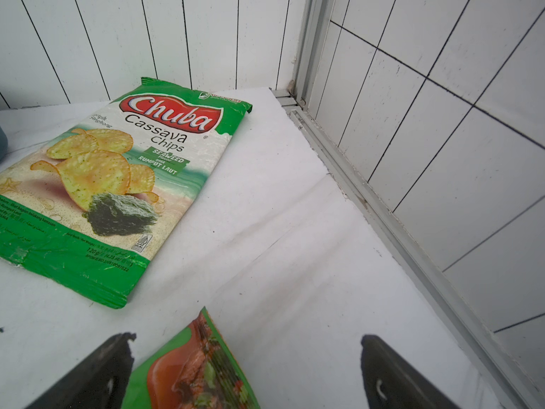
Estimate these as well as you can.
Q1. If you stood where the camera is, facing the same way, which way, left or right, would you turn your head to look straight at the green Chuba chip bag near (99, 184)?
A1. left

Q2. If the right half of the photo were blacked out, could you still see the part of the green Chuba chip bag near (99, 184)?
A2. yes

